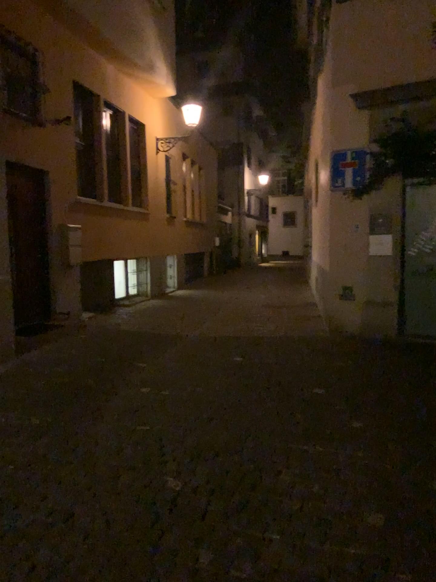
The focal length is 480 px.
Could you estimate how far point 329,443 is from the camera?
3.45 meters

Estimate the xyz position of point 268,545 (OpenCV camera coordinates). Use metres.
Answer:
(0.25, 1.30, 2.40)

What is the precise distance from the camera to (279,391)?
4.55 meters

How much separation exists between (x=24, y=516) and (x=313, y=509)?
158 centimetres

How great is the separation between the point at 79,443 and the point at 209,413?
108 centimetres

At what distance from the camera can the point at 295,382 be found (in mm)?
4781

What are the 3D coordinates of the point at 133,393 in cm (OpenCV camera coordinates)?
(-79, 104, 460)

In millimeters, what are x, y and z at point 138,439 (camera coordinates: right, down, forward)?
(-584, 1147, 3592)

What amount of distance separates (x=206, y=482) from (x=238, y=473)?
8.8 inches

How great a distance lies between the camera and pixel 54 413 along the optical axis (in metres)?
4.06

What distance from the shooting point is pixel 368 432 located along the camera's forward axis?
3.61 metres

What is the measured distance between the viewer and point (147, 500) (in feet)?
9.20

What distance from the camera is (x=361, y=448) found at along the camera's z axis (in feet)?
11.0

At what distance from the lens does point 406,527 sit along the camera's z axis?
250cm

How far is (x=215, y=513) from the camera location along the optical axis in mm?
2664
